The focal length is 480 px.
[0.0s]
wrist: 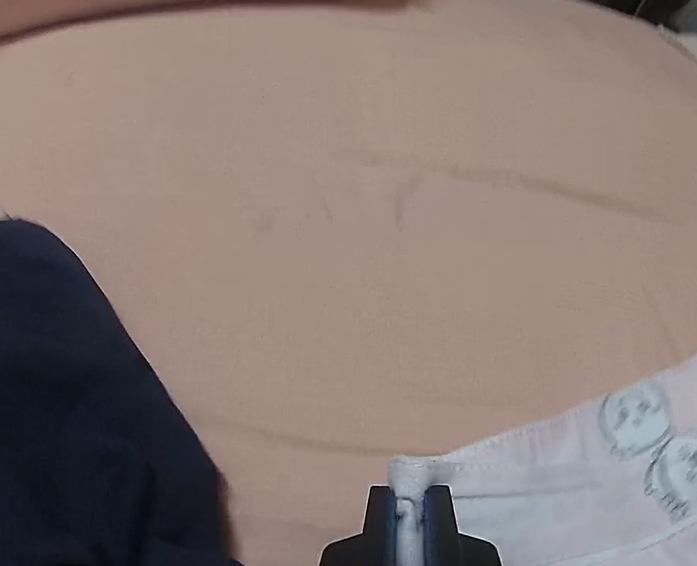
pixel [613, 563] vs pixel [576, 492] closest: pixel [613, 563]
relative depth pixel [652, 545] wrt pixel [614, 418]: -38 mm
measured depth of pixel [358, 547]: 95 mm
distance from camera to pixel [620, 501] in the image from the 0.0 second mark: 141 mm
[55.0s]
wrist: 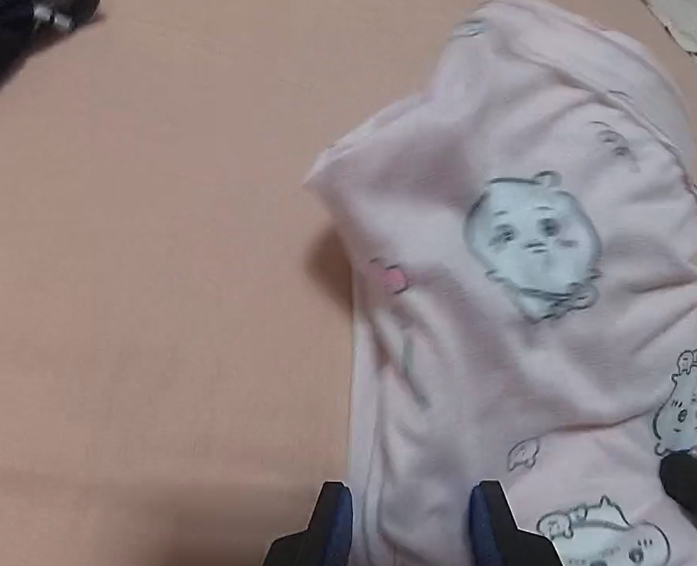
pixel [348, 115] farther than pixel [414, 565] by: 103 mm
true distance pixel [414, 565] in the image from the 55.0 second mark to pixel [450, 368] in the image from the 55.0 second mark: 54 mm
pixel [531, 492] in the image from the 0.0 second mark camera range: 144 mm
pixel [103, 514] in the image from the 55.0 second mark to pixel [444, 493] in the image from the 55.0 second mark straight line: 98 mm
